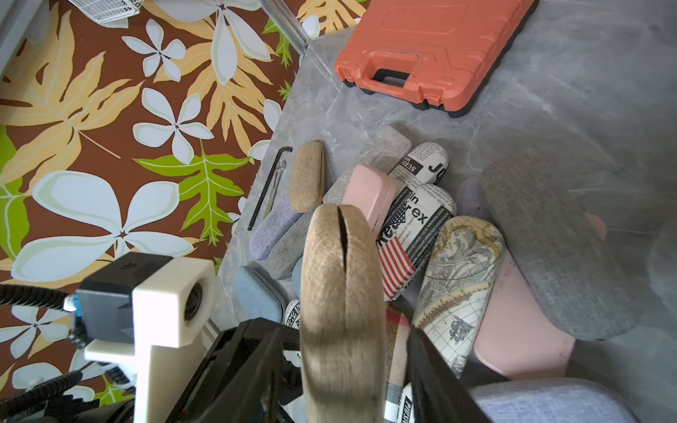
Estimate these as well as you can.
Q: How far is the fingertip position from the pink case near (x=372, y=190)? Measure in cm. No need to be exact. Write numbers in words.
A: Twenty-two centimetres
